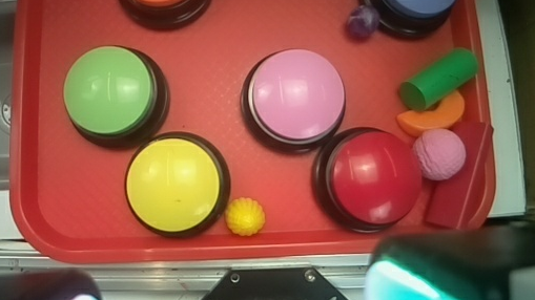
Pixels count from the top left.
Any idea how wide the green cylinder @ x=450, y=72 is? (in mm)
27
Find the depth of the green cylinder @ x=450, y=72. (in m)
0.281
